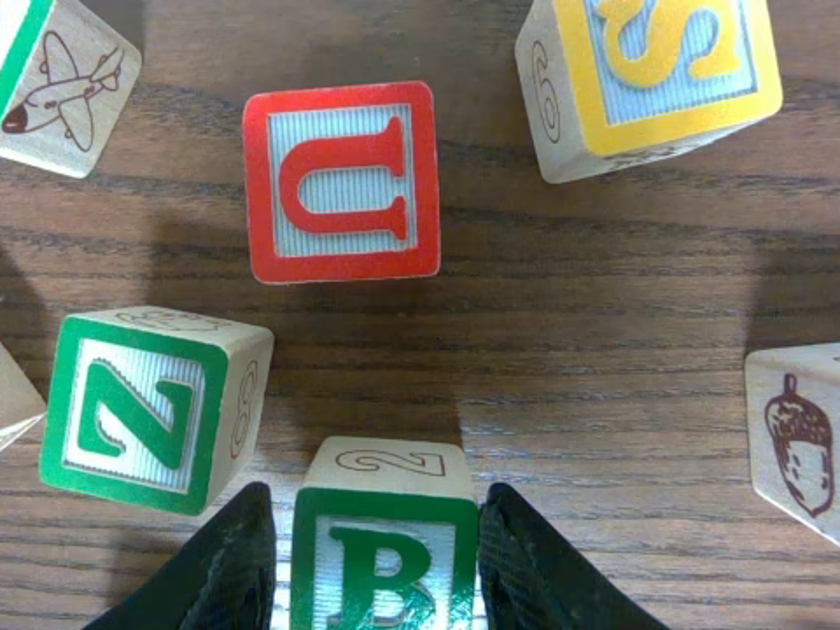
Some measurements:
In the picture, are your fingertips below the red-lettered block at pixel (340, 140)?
Yes.
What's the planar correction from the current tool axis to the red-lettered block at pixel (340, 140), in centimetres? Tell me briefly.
Slide 0.4 cm left and 5.8 cm up.
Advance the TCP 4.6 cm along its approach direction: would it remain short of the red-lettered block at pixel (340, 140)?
no
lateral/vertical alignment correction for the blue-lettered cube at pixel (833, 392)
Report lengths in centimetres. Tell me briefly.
Shift 7.6 cm right and 2.1 cm up.
